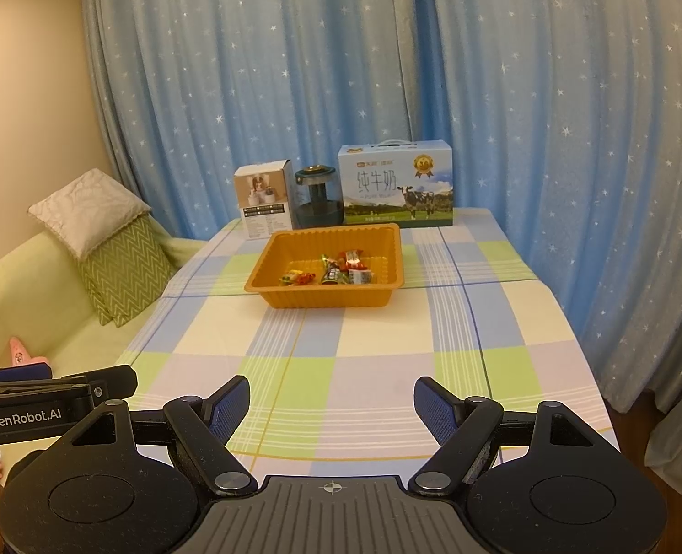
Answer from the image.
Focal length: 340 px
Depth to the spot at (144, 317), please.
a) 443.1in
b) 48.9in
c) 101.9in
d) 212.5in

b

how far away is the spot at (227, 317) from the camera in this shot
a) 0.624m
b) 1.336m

a

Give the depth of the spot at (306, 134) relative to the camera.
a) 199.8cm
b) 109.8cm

b

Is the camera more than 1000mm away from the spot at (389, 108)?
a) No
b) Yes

a

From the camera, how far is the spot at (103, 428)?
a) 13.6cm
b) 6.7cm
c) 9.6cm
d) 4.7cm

b

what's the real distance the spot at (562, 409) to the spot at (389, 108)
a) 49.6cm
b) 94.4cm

b

